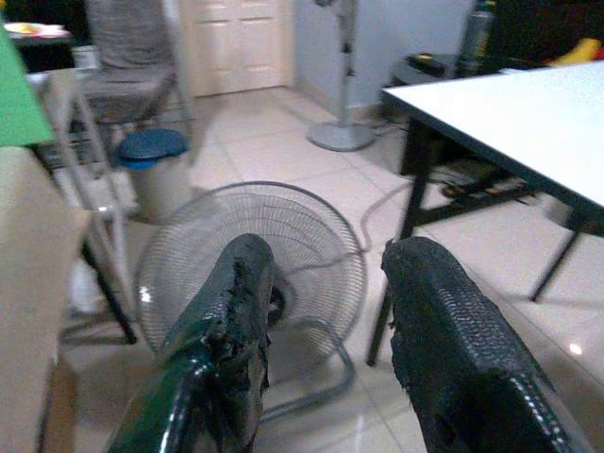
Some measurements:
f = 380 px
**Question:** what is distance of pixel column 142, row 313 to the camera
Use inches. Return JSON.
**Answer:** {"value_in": 26.6}

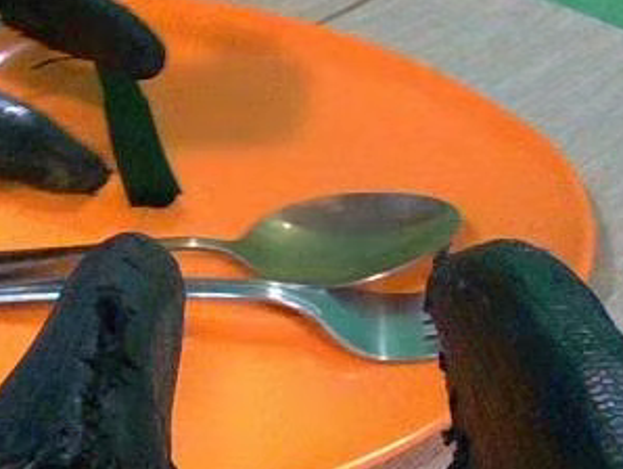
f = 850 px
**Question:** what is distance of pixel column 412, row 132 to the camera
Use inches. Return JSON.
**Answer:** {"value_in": 11.6}

